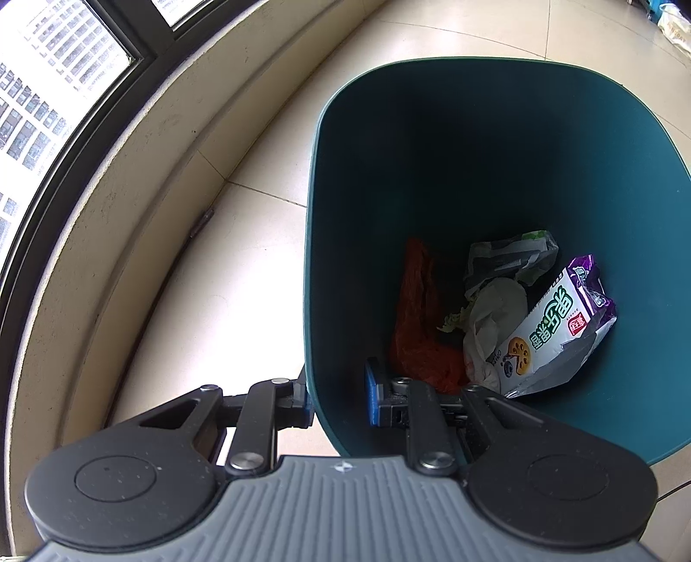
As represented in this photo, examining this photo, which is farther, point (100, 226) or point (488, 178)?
point (100, 226)

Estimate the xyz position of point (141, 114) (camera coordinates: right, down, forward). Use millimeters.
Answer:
(-297, -256, 354)

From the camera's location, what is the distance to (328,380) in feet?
0.36

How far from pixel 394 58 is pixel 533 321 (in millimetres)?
583

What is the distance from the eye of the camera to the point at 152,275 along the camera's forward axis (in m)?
0.47

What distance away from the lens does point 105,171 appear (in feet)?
1.11

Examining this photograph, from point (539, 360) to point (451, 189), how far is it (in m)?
0.17

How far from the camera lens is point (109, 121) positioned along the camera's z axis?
329 millimetres

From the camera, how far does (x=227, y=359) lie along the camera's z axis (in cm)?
41.8

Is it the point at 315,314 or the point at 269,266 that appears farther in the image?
the point at 269,266

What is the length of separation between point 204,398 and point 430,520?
0.07 meters

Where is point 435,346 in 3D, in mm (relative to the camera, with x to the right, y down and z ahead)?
(95, 61, 321)

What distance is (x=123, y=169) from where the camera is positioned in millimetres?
361

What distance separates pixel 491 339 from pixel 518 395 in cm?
6.9

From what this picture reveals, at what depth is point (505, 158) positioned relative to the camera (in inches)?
8.73

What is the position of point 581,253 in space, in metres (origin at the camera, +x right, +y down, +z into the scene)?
(0.230, -0.033, 0.249)

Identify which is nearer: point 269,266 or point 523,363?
point 523,363

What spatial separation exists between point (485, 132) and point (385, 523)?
9.38 inches

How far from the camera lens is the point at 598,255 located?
8.66 inches

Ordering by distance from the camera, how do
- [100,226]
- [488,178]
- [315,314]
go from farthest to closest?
[100,226], [488,178], [315,314]

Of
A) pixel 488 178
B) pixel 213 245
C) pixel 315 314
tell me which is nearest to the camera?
pixel 315 314

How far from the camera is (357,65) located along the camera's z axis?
55.3 cm

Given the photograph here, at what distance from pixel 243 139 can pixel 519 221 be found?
47.0 cm
